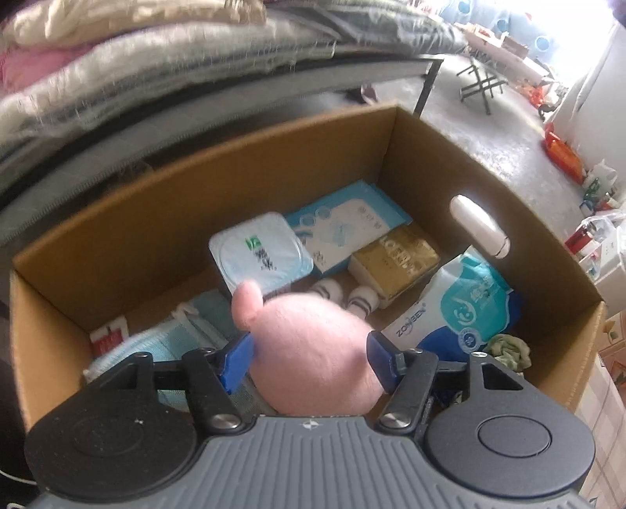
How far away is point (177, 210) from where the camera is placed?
0.19m

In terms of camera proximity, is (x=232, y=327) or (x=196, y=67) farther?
(x=196, y=67)

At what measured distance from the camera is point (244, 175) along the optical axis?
8.15 inches

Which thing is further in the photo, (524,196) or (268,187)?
(524,196)

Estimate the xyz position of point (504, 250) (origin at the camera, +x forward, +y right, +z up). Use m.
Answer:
(0.229, 0.179, 0.016)

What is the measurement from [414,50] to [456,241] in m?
0.72

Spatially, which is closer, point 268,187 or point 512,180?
point 268,187

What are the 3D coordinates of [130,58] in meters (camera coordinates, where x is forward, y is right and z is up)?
(0.293, -0.277, 0.321)

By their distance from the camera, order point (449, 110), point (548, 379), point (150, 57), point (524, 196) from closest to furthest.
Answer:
1. point (548, 379)
2. point (150, 57)
3. point (524, 196)
4. point (449, 110)

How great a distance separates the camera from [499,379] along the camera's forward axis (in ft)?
0.23

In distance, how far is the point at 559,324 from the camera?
0.19 m

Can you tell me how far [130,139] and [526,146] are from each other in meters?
1.97

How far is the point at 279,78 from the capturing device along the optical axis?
597mm

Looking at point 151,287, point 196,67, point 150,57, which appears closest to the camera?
point 151,287

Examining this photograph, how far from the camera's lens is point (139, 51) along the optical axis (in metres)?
0.29

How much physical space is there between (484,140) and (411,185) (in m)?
1.37

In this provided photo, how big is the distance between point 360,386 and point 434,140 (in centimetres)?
22.4

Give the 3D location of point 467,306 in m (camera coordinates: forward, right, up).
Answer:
(0.202, 0.121, -0.030)

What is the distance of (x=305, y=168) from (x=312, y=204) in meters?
0.04

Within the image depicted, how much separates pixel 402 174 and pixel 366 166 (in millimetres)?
40

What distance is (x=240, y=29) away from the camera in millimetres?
377

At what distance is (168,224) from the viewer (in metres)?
0.19

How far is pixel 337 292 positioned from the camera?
0.793 feet
